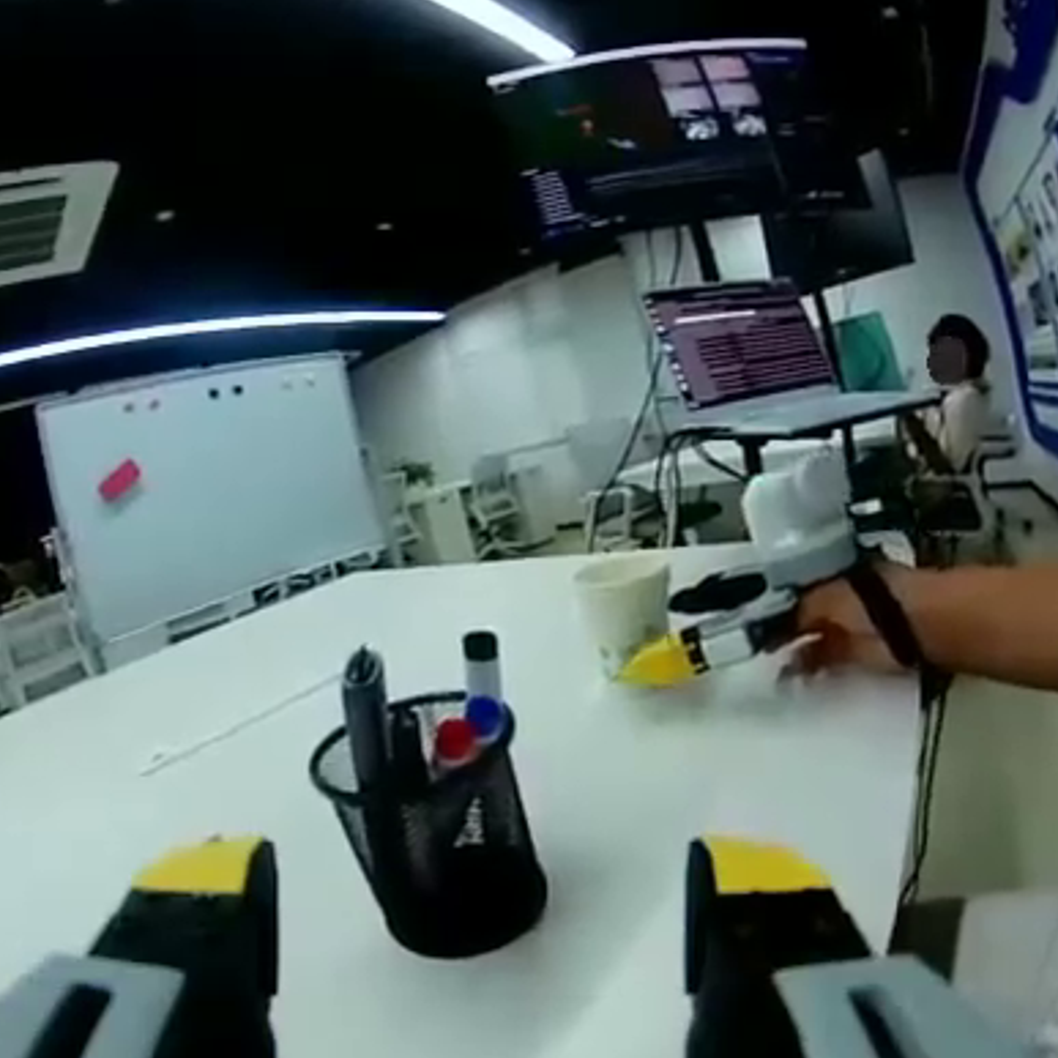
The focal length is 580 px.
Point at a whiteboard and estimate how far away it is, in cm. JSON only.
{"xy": [250, 496], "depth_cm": 139.7}
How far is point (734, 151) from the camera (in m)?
0.692
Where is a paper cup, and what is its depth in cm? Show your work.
Position in the image: (619, 591)
Endpoints: (587, 622), (666, 602)
Size in pixels = √((666 − 587)² + (622 − 602)²) = 81 px
Physical size ≈ 6.0 cm
Depth = focal length × physical size ÷ size in pixels = 580 × 6.0 ÷ 81 = 43.0 cm
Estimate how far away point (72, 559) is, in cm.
107.4
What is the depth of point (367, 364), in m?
6.327
